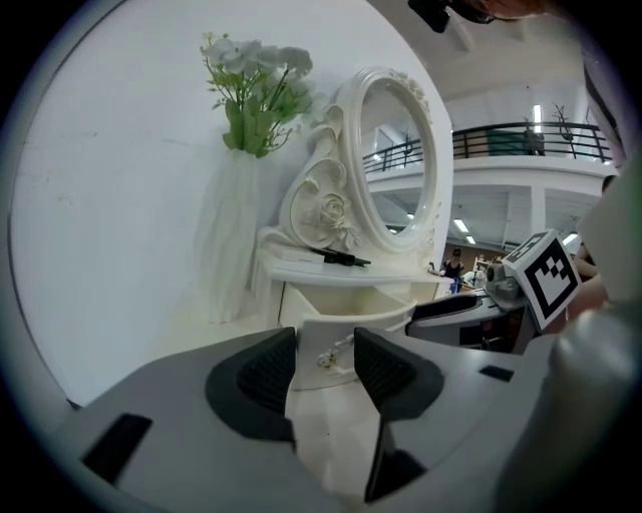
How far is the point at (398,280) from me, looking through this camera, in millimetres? 259mm
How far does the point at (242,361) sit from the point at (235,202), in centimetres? 14.6cm
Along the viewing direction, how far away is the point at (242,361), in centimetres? 5.1cm
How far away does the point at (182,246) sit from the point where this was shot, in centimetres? 20.8cm
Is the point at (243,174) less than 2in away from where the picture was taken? No
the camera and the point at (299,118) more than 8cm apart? Yes
